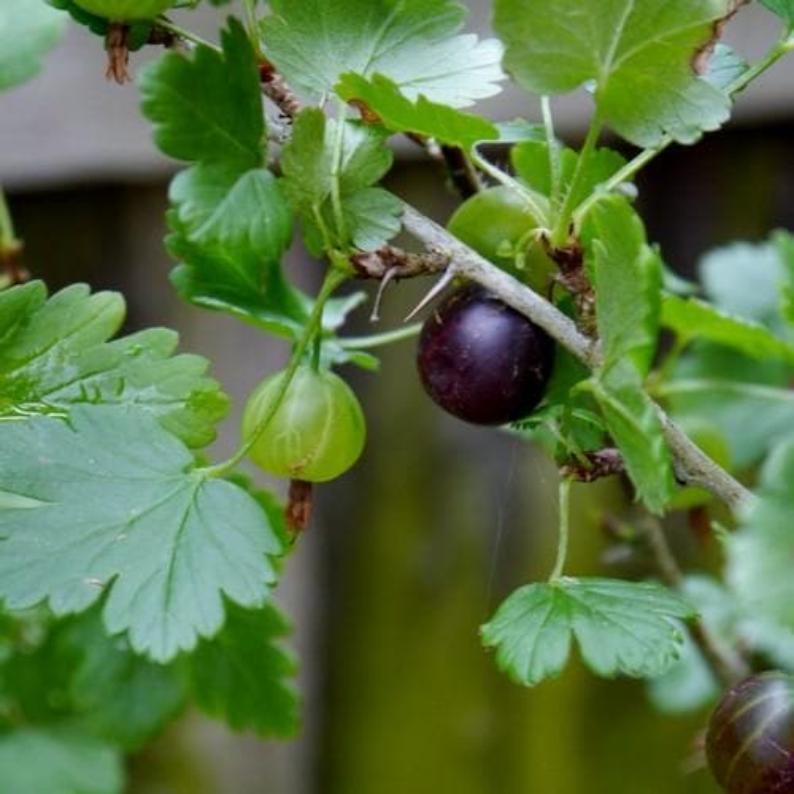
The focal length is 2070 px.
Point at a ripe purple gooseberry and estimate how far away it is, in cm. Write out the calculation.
Position in the image: (483, 358)
Edges: (435, 310), (532, 408)
Size in the image = sqrt((532 - 435)**2 + (408 - 310)**2) = 138 px
Real size ~ 1.5 cm
Distance = focal length * real size / size in the image = 2070 * 1.5 / 138 = 22.5 cm
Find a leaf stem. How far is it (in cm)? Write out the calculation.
Position in the image: (288, 372)
Edges: (223, 475), (342, 272)
Size in the image = sqrt((342 - 223)**2 + (475 - 272)**2) = 235 px
Real size ~ 2.5 cm
Distance = focal length * real size / size in the image = 2070 * 2.5 / 235 = 22.0 cm
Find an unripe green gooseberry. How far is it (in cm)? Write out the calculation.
Position in the image: (305, 426)
Edges: (243, 416), (366, 435)
Size in the image = sqrt((366 - 243)**2 + (435 - 416)**2) = 124 px
Real size ~ 1.4 cm
Distance = focal length * real size / size in the image = 2070 * 1.4 / 124 = 23.4 cm
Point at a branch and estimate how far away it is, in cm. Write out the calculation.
Position in the image: (575, 345)
Edges: (407, 205), (747, 501)
Size in the image = sqrt((747 - 407)**2 + (501 - 205)**2) = 451 px
Real size ~ 4.8 cm
Distance = focal length * real size / size in the image = 2070 * 4.8 / 451 = 22.0 cm
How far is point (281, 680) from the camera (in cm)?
28.9
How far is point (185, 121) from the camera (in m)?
0.215
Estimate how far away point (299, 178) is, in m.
0.218
